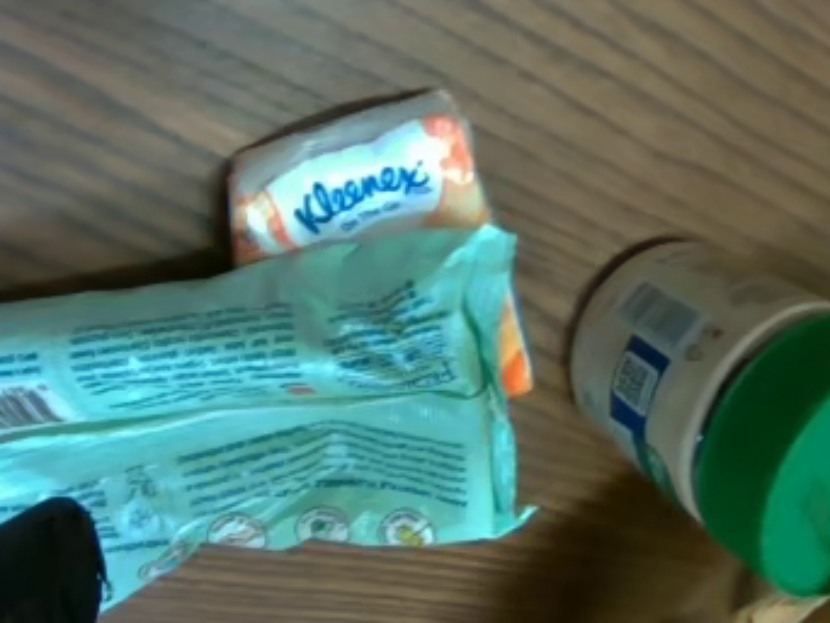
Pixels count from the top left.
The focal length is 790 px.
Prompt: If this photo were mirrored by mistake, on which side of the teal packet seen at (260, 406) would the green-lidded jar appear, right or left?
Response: Left

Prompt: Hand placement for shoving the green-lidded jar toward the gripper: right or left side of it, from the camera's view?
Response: Right

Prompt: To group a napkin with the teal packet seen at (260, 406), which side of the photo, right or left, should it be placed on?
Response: Left

